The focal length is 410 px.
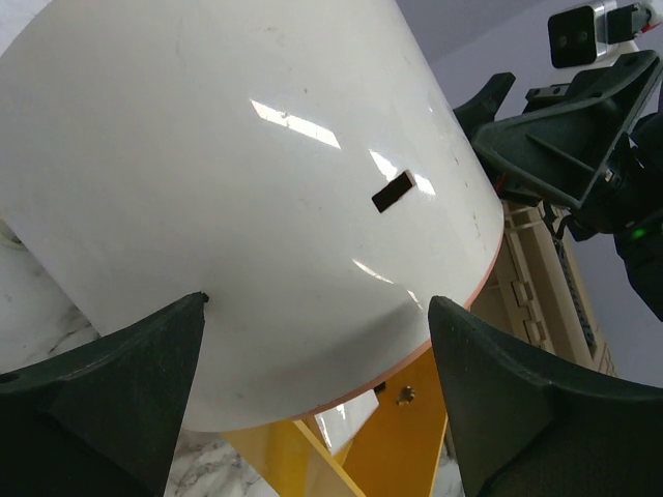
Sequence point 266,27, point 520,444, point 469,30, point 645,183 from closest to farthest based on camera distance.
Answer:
1. point 520,444
2. point 266,27
3. point 645,183
4. point 469,30

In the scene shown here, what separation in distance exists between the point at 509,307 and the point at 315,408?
0.410 meters

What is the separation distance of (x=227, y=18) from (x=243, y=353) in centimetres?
11.5

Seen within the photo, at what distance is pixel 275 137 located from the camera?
0.439 ft

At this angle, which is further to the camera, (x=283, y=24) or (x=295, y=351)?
(x=295, y=351)

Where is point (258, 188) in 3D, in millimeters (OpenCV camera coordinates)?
(-26, -22, 136)

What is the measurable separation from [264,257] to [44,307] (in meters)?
0.206

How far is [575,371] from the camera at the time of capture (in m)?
0.080

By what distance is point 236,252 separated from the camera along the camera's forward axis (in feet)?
0.461

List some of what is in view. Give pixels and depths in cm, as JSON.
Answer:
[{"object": "case wall", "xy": [228, 207], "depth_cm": 13.6}]

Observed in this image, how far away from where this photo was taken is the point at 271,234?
140 millimetres

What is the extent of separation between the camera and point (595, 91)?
242mm

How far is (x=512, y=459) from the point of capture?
8.1cm

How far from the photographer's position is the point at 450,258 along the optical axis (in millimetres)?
165

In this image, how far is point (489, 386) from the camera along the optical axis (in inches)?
3.66

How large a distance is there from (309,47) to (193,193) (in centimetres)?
6.3

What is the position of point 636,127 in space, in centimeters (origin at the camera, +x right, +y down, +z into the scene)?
(23.5, -9.8, 31.2)

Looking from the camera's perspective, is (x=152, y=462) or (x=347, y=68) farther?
(x=347, y=68)
